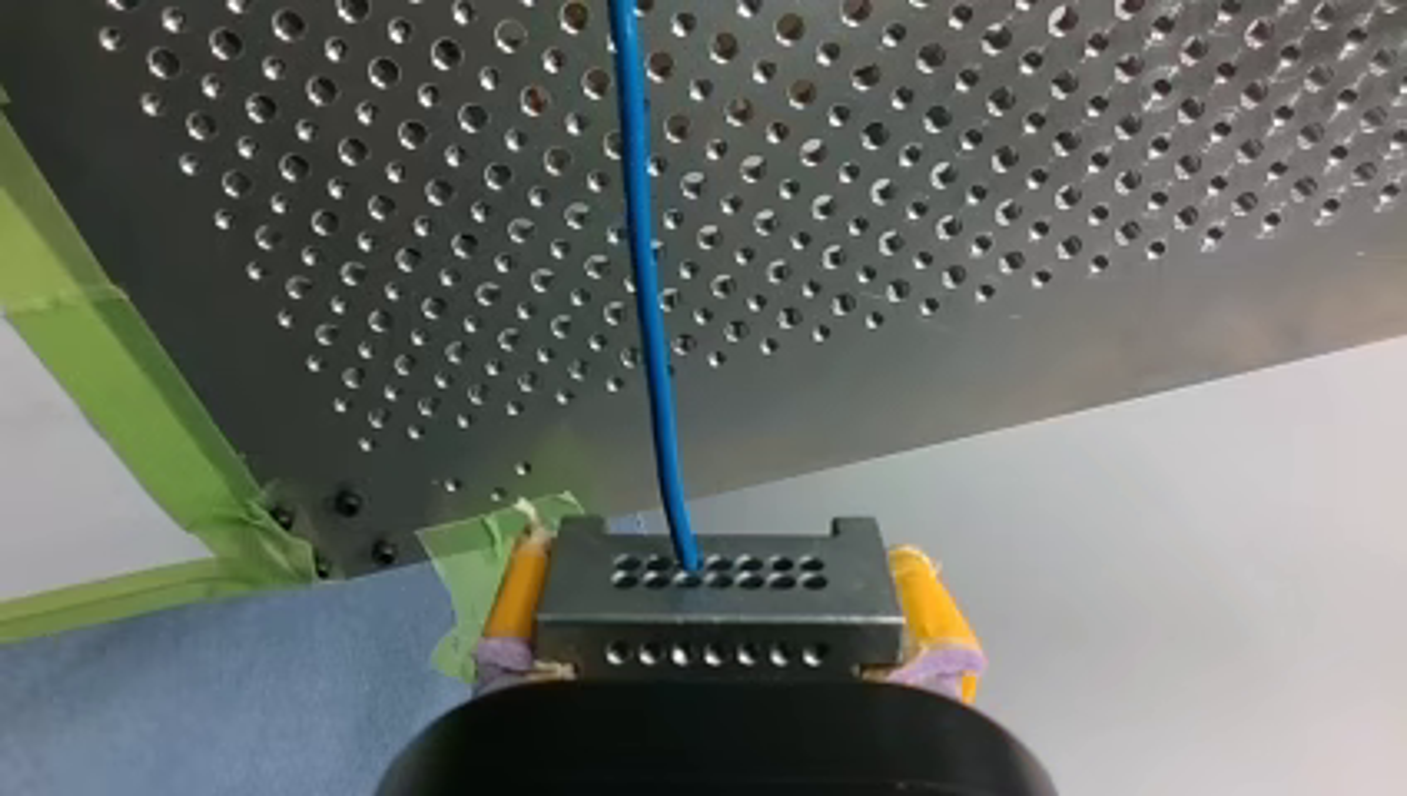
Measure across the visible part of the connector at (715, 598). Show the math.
Real size: about 4.0 cm
Opposite edges: (539, 598), (897, 598)
Apparent size = 897 - 539 = 358 px
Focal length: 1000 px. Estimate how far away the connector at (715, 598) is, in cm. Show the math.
Distance = focal length * real size / apparent size = 1000 * 4.0 / 358 = 11.2 cm
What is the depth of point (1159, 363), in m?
0.39
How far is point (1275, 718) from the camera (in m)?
0.57
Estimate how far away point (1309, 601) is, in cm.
49.7
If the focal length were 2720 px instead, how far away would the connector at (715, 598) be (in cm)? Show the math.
Distance = focal length * real size / apparent size = 2720 * 4.0 / 358 = 30.4 cm
